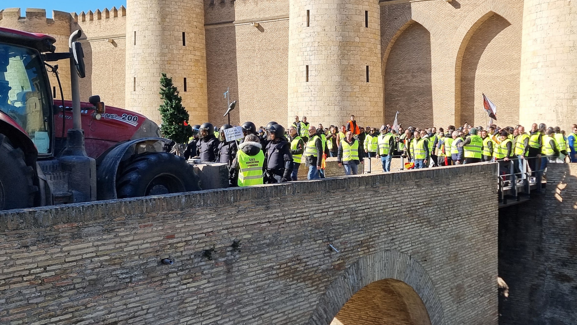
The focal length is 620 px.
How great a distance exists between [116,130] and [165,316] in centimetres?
335

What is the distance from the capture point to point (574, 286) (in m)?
16.5

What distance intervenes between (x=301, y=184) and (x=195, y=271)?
2.10m

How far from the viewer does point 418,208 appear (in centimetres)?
1157

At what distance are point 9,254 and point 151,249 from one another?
1.49 meters

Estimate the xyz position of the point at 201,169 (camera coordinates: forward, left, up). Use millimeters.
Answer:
(10083, 1352, -106)

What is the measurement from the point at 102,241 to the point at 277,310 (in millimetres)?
2899

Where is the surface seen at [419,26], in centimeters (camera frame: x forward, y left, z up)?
(2405, -515, 536)

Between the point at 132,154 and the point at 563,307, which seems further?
the point at 563,307

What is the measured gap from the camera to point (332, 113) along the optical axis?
23.8m

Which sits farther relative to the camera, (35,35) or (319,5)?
(319,5)

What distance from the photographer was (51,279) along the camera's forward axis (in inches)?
242

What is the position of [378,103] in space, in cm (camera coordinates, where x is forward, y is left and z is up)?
(2432, -354, 231)

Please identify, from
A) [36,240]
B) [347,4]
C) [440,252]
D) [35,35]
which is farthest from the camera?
[347,4]

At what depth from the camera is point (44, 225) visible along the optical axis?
20.0 ft

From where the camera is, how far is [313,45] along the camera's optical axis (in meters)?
23.8

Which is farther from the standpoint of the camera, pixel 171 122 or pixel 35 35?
pixel 171 122

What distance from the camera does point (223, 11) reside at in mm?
29376

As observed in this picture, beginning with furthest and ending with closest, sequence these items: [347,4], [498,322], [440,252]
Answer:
1. [347,4]
2. [498,322]
3. [440,252]

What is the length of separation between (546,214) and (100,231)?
13831 mm

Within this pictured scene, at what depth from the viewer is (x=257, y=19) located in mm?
27958

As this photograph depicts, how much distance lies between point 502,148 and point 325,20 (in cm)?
1011

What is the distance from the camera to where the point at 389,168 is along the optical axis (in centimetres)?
1755
